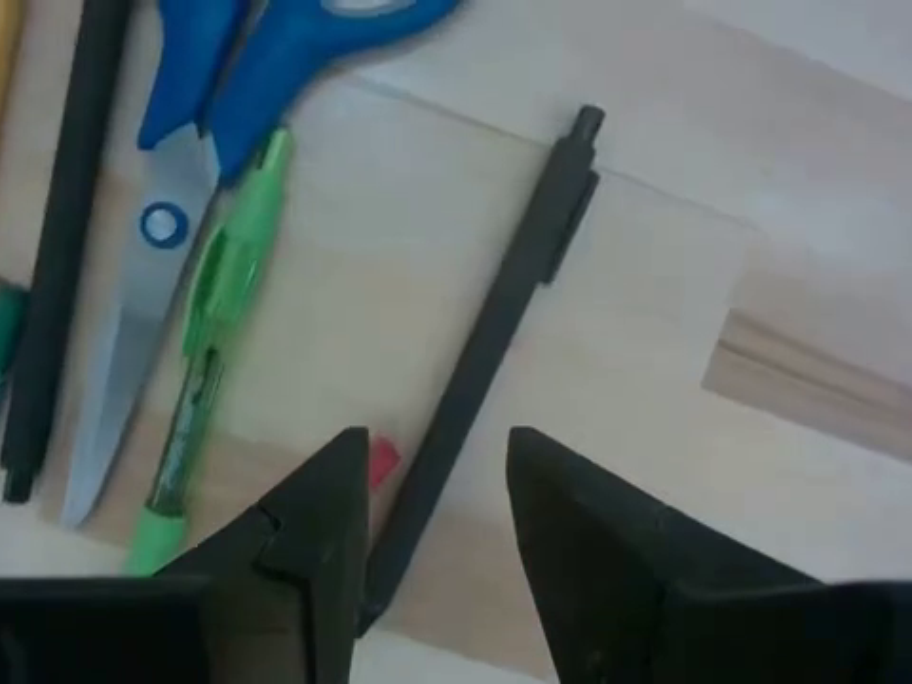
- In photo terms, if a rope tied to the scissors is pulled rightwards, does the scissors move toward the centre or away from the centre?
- Toward the centre
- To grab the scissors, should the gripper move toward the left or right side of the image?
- Left
